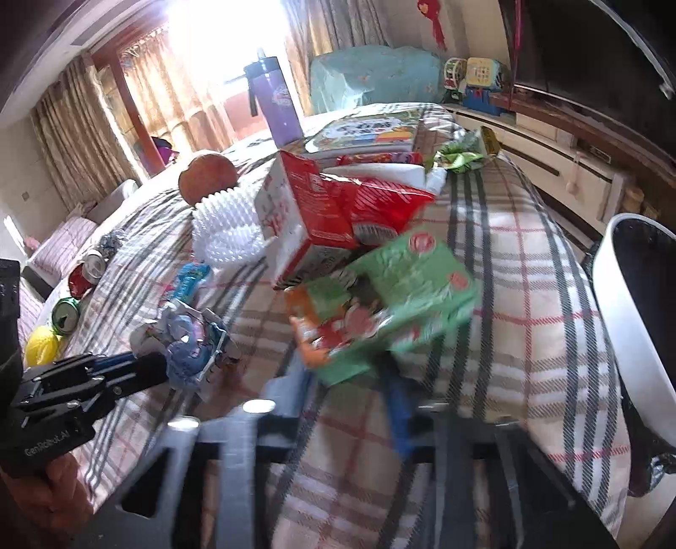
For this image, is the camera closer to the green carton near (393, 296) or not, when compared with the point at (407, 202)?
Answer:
yes
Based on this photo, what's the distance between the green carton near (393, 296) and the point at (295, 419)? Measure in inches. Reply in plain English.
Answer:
The real-world distance between the green carton near (393, 296) and the point at (295, 419) is approximately 2.6 inches.
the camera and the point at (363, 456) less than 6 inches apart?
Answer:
yes
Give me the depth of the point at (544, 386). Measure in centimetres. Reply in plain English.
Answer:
In camera coordinates, the point at (544, 386) has a depth of 9.2 centimetres.
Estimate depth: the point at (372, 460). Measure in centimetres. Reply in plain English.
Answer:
The point at (372, 460) is at a depth of 9.6 centimetres.
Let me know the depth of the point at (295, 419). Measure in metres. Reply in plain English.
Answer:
Along the camera's viewing axis, the point at (295, 419) is 0.075 metres out.
